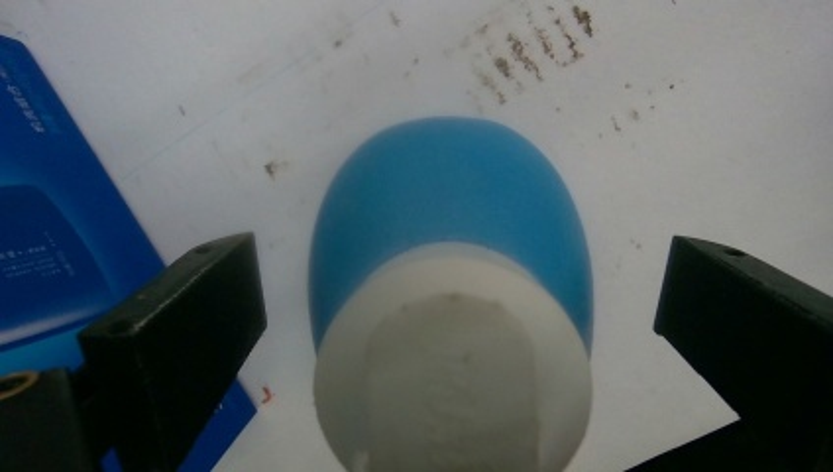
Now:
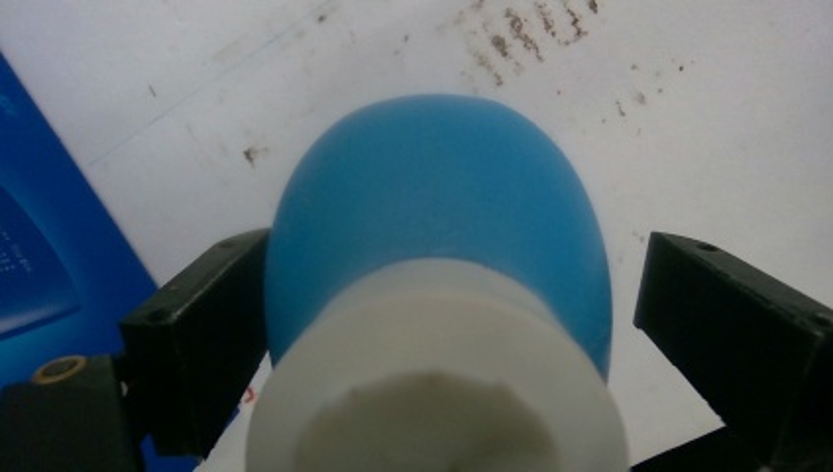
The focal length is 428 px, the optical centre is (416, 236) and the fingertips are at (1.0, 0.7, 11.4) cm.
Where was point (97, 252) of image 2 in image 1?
[129, 259]
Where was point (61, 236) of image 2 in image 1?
[98, 244]
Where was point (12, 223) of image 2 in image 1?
[57, 231]
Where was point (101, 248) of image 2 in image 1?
[132, 256]
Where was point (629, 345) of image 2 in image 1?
[633, 346]
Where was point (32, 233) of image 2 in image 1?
[73, 240]
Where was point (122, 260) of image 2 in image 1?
[151, 267]
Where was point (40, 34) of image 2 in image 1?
[81, 60]
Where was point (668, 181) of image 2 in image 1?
[662, 191]
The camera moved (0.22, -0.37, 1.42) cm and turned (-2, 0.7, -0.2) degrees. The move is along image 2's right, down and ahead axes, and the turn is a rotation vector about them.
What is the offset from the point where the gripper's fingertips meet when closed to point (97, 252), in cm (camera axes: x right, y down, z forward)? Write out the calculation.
Same point in image 1: (129, 259)
Lens distortion: small
Without the rotation = (129, 259) rotated by (2, -0.7, 0.2) degrees = (122, 243)
Parallax in x = 122 - 97 = 25 px
Pixels from centre = 122 - 416 = -294 px
Depth = (focal length * move right - pixels from centre * move ahead) / parallax = (428 * 0.22 - (-294) * 1.42) / 25 = (94.16 - (-417.48)) / 25 = 511.64 / 25 = 20.5 cm
Right of the camera: about -15.5 cm
Down from the camera: about 0.8 cm
From the fingertips = (right, down, depth) - fingertips = (-15.5, 0.8, 20.5) - (1.0, 0.7, 11.4) = (-16.5, 0.1, 9.1) cm
Would closing now pinch that exact spot? no
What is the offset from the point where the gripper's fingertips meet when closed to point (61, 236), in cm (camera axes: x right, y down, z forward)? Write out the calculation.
Same point in image 1: (98, 244)
Lens distortion: small
Without the rotation = (98, 244) rotated by (2, -0.7, 0.2) degrees = (90, 228)
Parallax in x = 90 - 61 = 29 px
Pixels from centre = 90 - 416 = -326 px
Depth = (focal length * move right - pixels from centre * move ahead) / parallax = (428 * 0.22 - (-326) * 1.42) / 29 = (94.16 - (-462.92)) / 29 = 557.08 / 29 = 19.2 cm
Right of the camera: about -16.1 cm
Down from the camera: about 0.0 cm
From the fingertips = (right, down, depth) - fingertips = (-16.1, 0.0, 19.2) - (1.0, 0.7, 11.4) = (-17.1, -0.7, 7.8) cm
Would closing now pinch that exact spot? no
